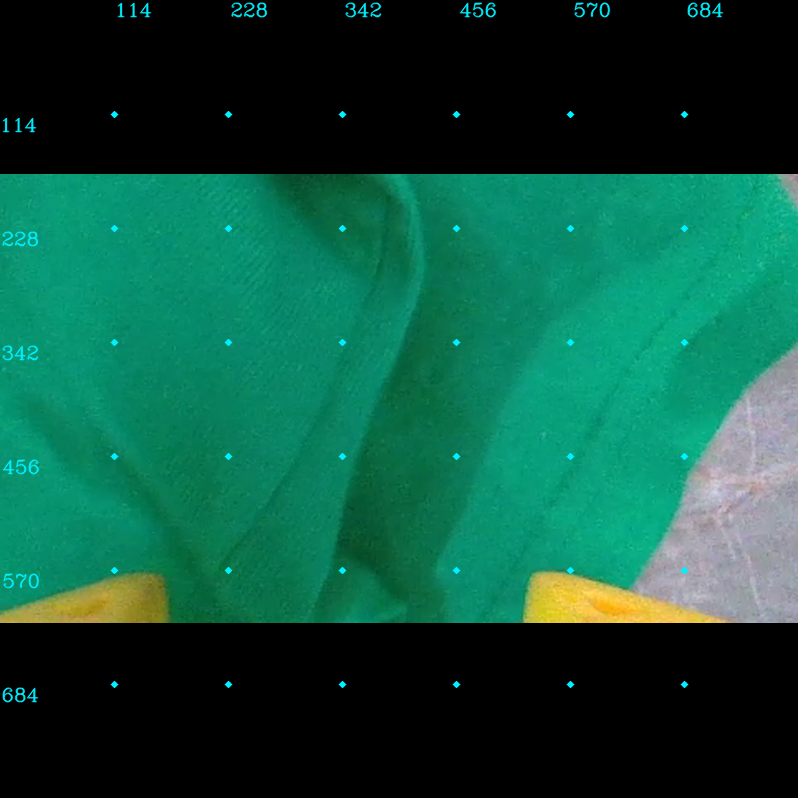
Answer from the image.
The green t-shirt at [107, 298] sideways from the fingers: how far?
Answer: Left: 3.5 centimetres
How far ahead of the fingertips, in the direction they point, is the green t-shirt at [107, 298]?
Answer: 2.1 centimetres
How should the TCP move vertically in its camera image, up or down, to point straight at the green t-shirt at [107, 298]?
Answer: Up
